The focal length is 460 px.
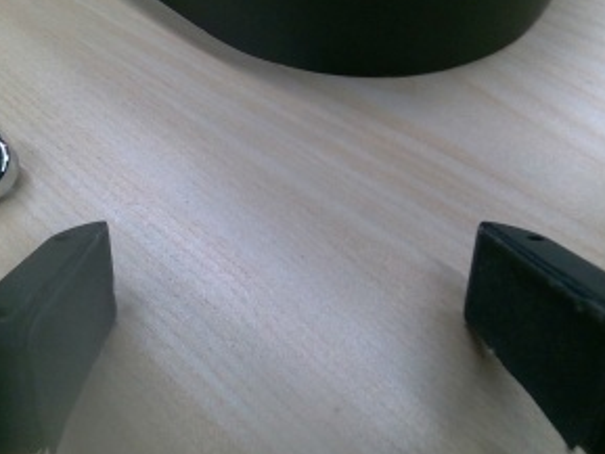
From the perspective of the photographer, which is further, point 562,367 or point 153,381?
point 153,381

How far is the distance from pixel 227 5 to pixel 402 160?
6.7 centimetres

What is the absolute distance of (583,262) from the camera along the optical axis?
0.249 ft

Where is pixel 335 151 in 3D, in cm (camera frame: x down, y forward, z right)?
(-2.0, 12.5, 0.9)

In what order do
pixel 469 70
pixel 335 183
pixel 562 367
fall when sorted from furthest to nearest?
pixel 469 70 → pixel 335 183 → pixel 562 367

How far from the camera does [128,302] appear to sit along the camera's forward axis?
0.328 ft

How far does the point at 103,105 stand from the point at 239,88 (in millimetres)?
40

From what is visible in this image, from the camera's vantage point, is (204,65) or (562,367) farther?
(204,65)

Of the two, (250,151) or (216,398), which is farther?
(250,151)

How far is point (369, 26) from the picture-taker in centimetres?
12.2

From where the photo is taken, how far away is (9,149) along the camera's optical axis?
0.11m

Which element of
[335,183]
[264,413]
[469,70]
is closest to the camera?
[264,413]

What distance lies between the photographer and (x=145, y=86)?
13.1cm

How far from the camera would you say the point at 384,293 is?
0.11 metres

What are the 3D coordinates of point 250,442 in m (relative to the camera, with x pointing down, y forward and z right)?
(0.043, 0.090, -0.010)

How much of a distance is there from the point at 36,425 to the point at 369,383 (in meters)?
0.06

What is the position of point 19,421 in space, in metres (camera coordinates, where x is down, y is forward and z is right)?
(0.026, 0.057, -0.038)

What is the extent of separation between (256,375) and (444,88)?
0.324 feet

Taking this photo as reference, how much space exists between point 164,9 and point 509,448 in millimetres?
155

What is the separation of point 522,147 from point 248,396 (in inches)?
3.87

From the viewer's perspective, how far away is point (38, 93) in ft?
0.41

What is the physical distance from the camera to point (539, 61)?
148mm

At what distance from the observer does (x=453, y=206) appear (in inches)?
4.73
